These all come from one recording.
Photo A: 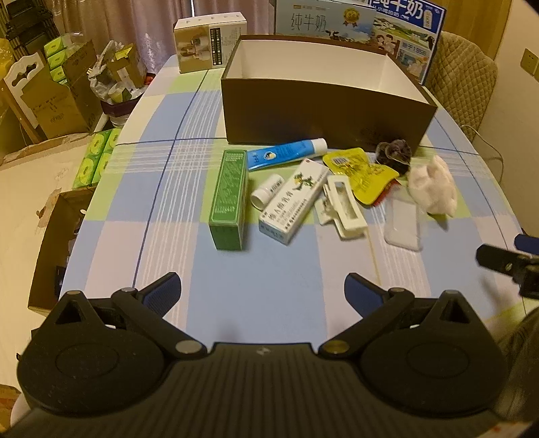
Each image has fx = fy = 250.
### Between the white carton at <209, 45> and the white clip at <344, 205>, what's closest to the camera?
white clip

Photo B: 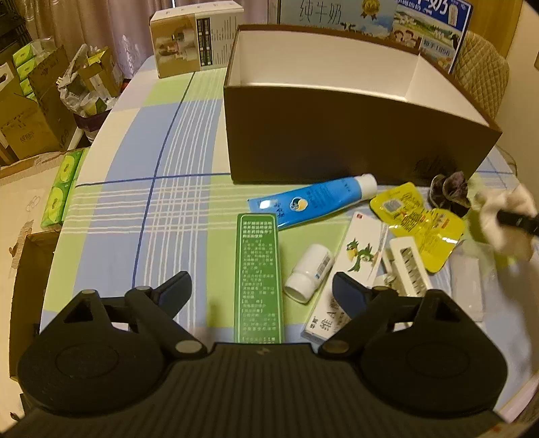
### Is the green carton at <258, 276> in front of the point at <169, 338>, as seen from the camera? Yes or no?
No.

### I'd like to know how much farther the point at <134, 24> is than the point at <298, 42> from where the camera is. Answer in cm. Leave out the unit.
63.5

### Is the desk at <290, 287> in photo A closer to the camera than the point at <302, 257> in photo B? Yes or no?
No.

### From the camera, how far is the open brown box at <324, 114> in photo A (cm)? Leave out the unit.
35.3

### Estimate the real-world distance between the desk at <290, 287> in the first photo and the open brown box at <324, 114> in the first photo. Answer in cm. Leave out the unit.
25.2

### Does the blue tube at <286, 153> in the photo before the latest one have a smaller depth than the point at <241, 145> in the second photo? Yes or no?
No.

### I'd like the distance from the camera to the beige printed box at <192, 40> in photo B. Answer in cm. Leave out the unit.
39.1

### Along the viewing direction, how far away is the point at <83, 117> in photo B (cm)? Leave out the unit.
76.0

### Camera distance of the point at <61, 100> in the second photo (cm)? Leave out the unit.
73.8

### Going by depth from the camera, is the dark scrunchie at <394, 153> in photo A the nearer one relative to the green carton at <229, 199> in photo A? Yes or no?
No.

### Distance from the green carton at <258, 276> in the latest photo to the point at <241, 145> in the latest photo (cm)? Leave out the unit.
13.3

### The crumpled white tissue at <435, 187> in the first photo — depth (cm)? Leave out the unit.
29.8

